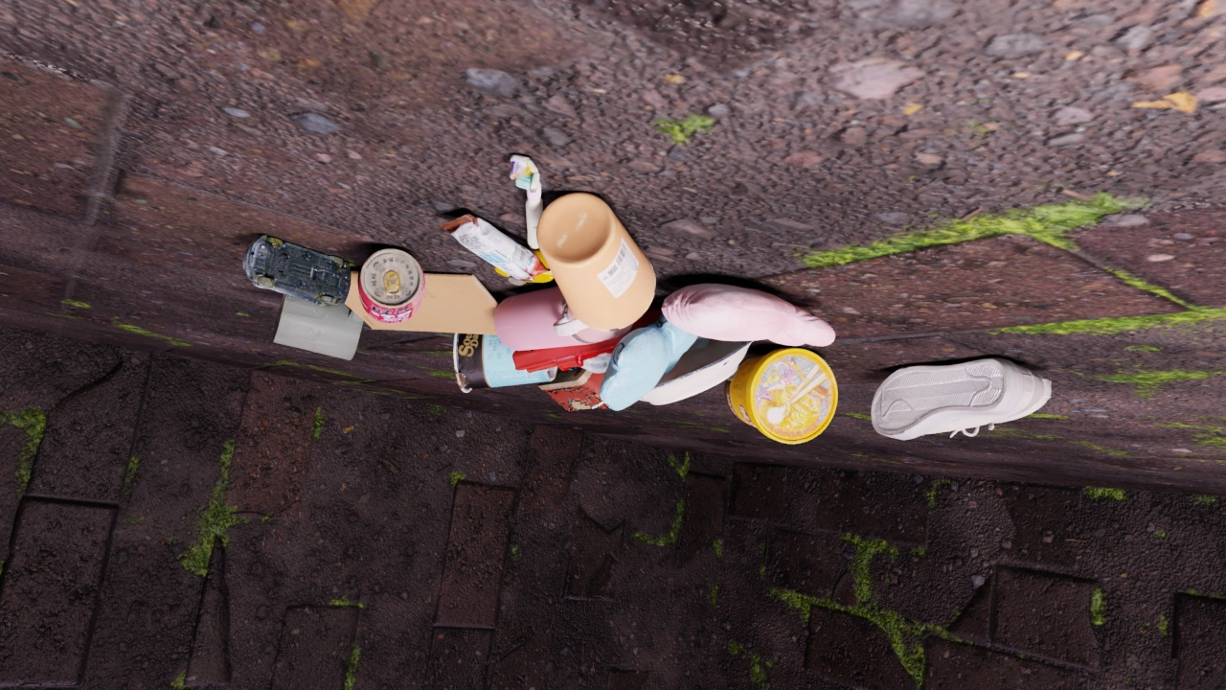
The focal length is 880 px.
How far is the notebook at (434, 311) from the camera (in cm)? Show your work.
Edge pixels: (346, 298), (497, 304)
Actual span across the line of sight: about 17.9 cm
Span in pixels = sqrt((497 - 346)^2 + (304 - 298)^2) = 151 px
Depth = focal length * actual span / span in pixels = 880 * 17.9 / 151 = 104.3 cm
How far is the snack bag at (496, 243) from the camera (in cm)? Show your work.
Edge pixels: (452, 220), (546, 281)
Actual span across the line of sight: about 9.6 cm
Span in pixels = sqrt((546 - 452)^2 + (281 - 220)^2) = 112 px
Depth = focal length * actual span / span in pixels = 880 * 9.6 / 112 = 75.4 cm
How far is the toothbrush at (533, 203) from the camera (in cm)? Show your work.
Edge pixels: (513, 154), (538, 248)
Actual span across the line of sight: about 7.4 cm
Span in pixels = sqrt((538 - 513)^2 + (248 - 154)^2) = 97 px
Depth = focal length * actual span / span in pixels = 880 * 7.4 / 97 = 67.1 cm
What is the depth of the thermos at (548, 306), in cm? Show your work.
Edge pixels: (497, 336), (629, 324)
Actual span across the line of sight: about 14.0 cm
Span in pixels = sqrt((629 - 497)^2 + (336 - 324)^2) = 133 px
Depth = focal length * actual span / span in pixels = 880 * 14.0 / 133 = 92.6 cm
